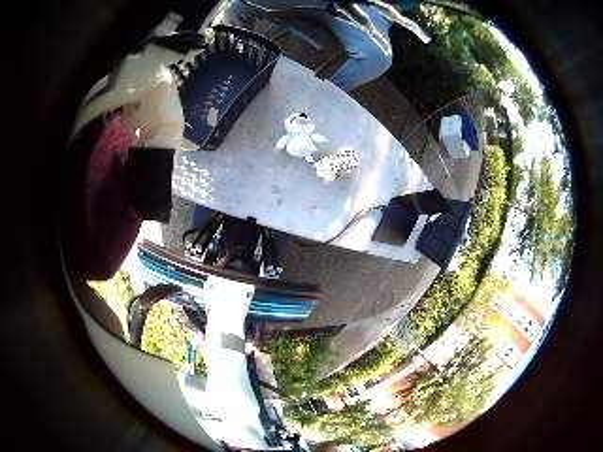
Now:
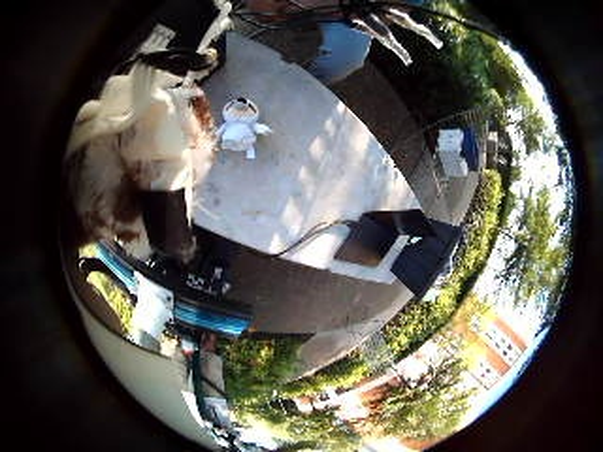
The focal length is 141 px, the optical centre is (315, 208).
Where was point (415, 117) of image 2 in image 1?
[416, 108]
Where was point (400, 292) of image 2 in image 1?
[421, 277]
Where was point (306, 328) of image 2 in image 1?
[337, 320]
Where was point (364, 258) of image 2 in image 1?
[394, 238]
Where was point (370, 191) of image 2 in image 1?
[394, 179]
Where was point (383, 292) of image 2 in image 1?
[406, 277]
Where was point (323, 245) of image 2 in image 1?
[362, 230]
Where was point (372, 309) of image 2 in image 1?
[397, 296]
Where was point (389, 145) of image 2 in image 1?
[399, 137]
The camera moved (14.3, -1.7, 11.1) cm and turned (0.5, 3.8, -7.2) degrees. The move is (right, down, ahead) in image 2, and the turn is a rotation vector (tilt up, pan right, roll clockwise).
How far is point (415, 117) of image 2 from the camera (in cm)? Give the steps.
Same point in image 1: (416, 108)
Lens distortion: too large to triangulate
Estimated depth: about 111.4 cm
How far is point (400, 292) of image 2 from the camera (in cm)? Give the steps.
Same point in image 1: (421, 277)
Lens distortion: too large to triangulate
Estimated depth: about 238.5 cm
